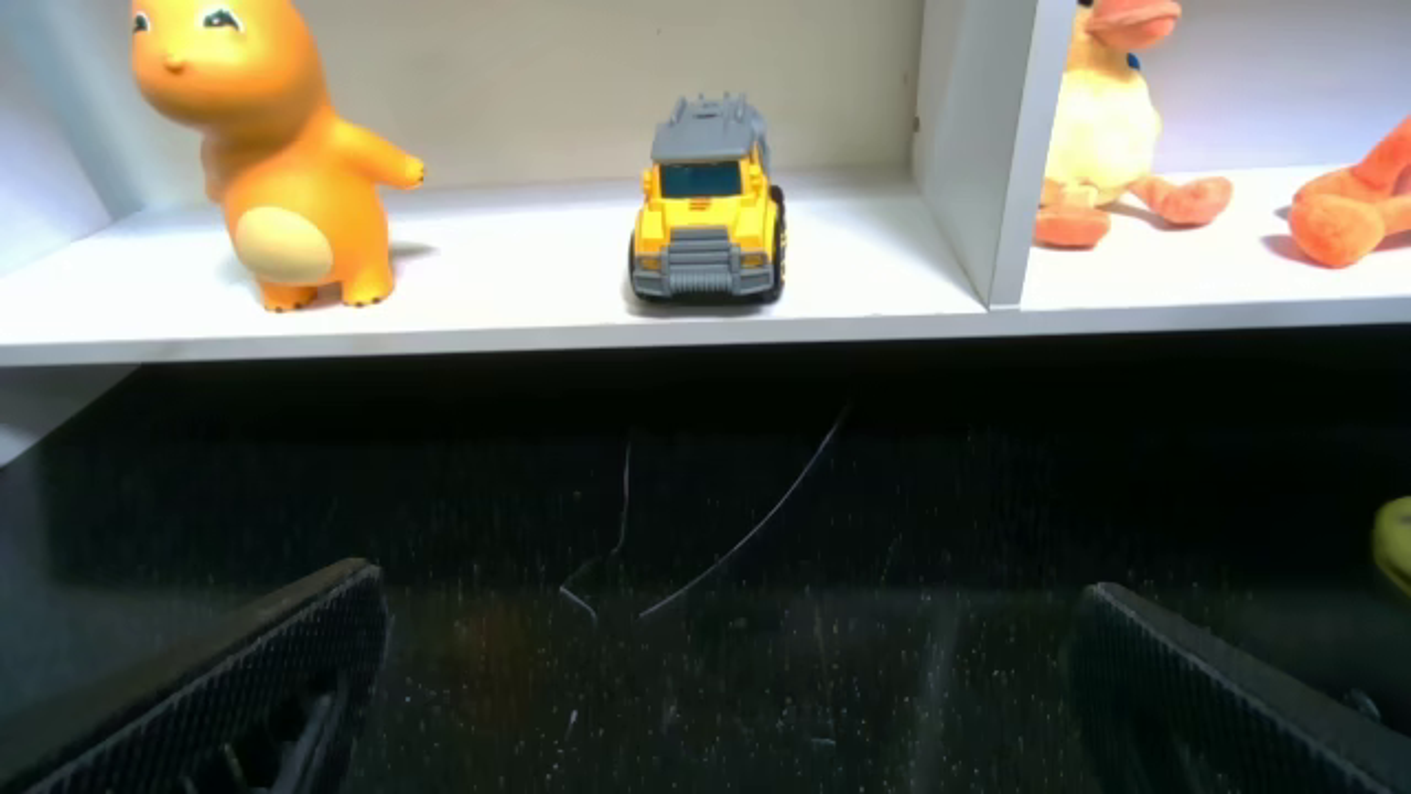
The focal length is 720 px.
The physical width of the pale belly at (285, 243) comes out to 4.0 cm.
